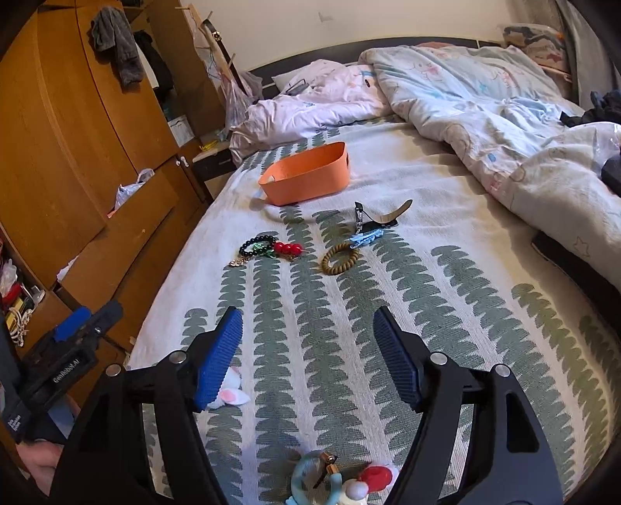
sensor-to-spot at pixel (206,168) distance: 1.540 meters
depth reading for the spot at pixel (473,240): 0.277 meters
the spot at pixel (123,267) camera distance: 0.788 meters
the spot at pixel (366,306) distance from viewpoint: 0.256 meters
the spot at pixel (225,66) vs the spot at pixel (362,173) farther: the spot at pixel (225,66)
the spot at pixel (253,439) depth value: 0.186 meters
